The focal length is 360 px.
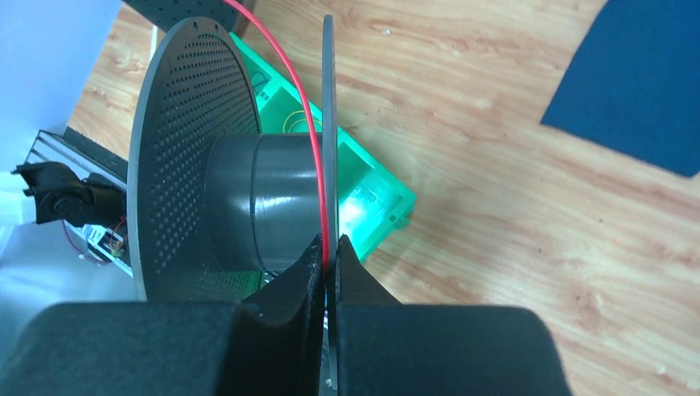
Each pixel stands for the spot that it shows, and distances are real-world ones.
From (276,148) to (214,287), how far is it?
69mm

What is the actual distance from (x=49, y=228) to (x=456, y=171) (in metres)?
0.776

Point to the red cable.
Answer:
[308,112]

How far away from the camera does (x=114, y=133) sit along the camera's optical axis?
674 millimetres

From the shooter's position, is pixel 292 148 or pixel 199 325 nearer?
pixel 199 325

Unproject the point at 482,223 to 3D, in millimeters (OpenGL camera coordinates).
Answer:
(165, -33, -429)

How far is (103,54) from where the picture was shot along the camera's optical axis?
2.361ft

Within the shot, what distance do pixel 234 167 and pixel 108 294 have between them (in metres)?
0.610

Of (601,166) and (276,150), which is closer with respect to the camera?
(276,150)

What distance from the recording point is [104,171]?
2.187ft

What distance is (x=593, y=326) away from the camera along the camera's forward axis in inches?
14.81

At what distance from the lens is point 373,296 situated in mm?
83

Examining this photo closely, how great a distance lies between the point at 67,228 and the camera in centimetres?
67.6

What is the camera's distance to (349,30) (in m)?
0.533

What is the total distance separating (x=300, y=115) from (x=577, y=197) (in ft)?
1.229

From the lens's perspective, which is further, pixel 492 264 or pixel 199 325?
pixel 492 264

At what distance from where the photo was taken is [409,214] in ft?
1.511

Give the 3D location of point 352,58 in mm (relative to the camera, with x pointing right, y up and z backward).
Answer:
(9, 204, -524)
